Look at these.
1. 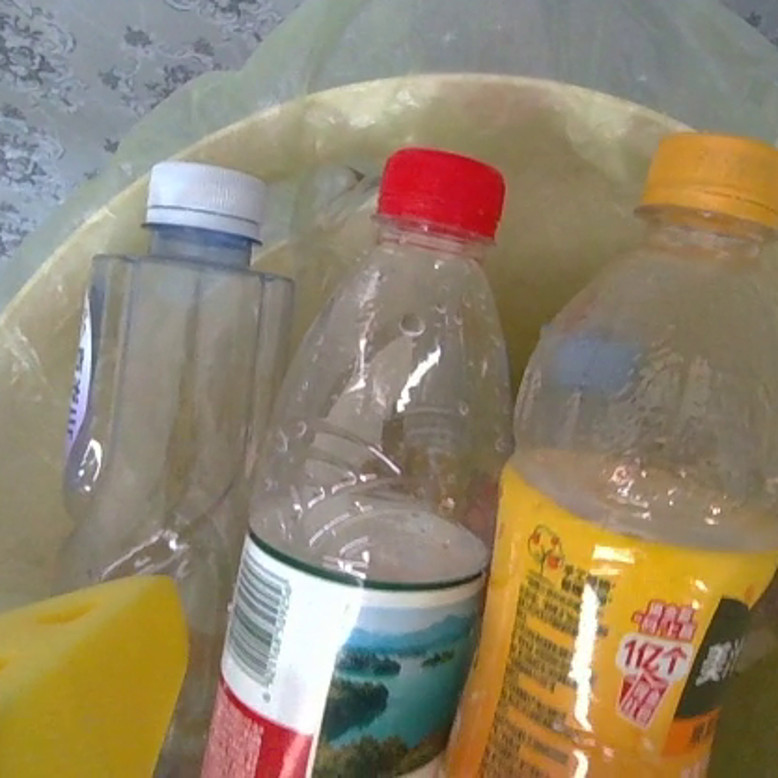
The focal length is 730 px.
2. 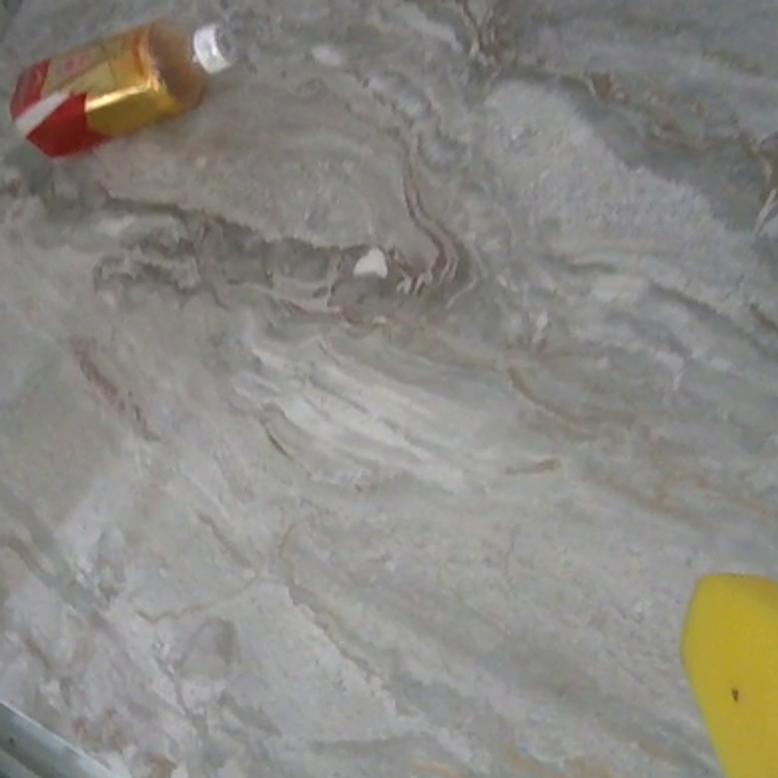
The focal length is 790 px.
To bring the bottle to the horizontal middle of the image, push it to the right.
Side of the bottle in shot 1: right.
